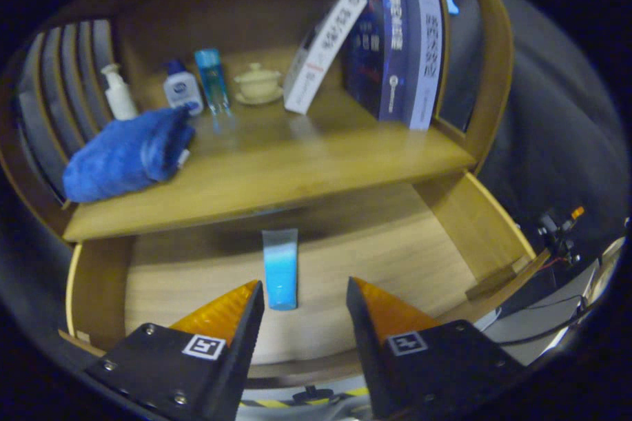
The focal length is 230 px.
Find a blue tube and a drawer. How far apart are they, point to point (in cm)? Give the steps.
Blue tube: at (280, 269), depth ≈ 24.7 cm
Drawer: at (191, 279), depth ≈ 25.9 cm
Gap across the image ≈ 13.1 cm
Depth gap = 25.9 - 24.7 = 1.2 cm
Straight-line distance = √(gap across the image² + depth gap²) = √(13.1² + 1.2²) = 13.2 cm
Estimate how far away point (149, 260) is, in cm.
27.8
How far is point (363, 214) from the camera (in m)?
0.325
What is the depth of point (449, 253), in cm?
25.9
